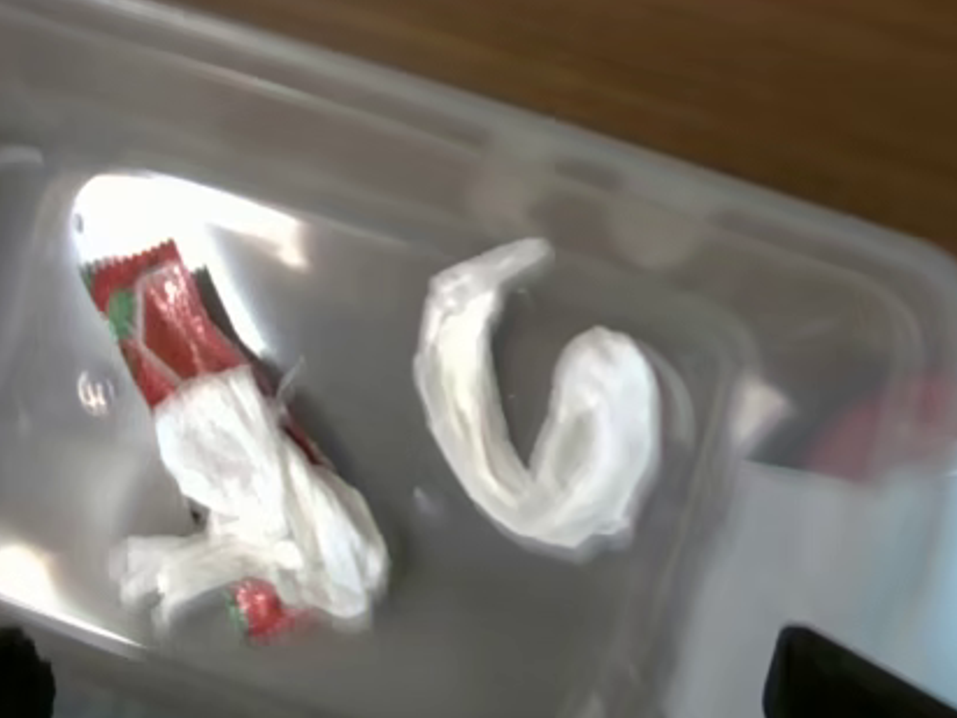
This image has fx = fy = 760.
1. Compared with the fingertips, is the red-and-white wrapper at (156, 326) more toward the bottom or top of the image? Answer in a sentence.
The red-and-white wrapper at (156, 326) is closer to the top edge than the fingertips.
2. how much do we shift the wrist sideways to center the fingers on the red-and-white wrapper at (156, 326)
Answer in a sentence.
The arm's lateral step to align the jaws with the red-and-white wrapper at (156, 326) is 0.079 meters left.
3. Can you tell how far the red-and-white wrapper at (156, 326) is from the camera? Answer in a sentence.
The camera is separated from the red-and-white wrapper at (156, 326) by 0.239 meters.
